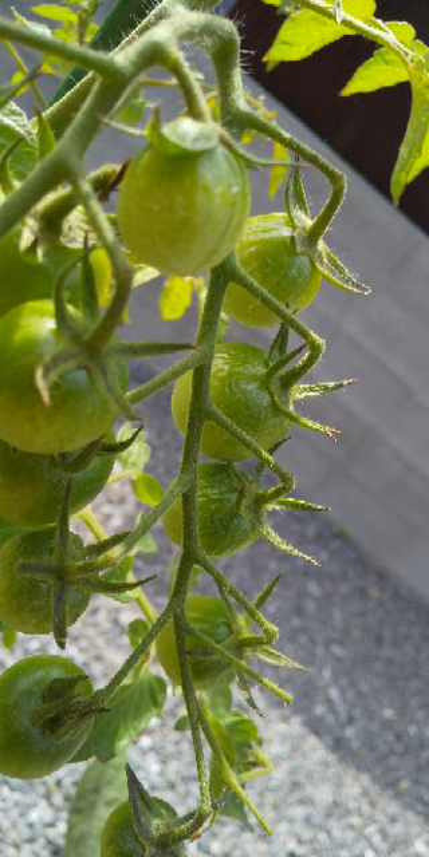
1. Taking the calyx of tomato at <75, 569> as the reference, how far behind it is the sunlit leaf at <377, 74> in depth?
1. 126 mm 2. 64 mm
2. 64 mm
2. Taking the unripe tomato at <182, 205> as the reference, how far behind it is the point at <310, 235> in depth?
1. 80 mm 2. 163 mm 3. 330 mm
1. 80 mm
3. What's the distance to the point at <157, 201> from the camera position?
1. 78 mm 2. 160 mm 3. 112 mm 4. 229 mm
2. 160 mm
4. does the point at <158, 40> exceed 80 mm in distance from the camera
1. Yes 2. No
1. Yes
